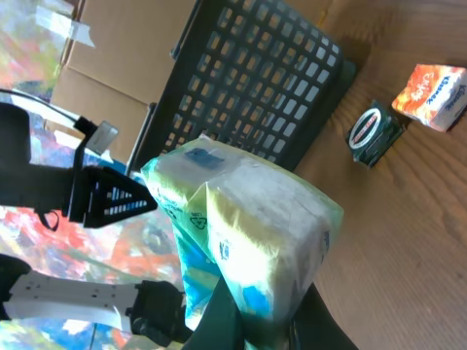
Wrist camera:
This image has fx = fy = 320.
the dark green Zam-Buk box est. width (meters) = 0.062
